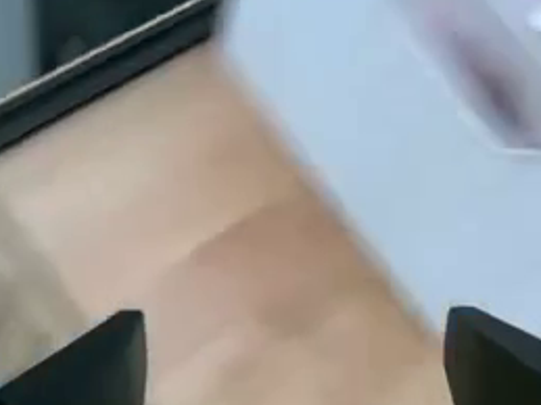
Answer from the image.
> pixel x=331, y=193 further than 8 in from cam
yes
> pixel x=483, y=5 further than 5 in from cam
yes
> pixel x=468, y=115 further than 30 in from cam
no
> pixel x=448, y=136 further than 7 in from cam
yes
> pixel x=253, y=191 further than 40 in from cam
no
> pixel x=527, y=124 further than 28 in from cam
no
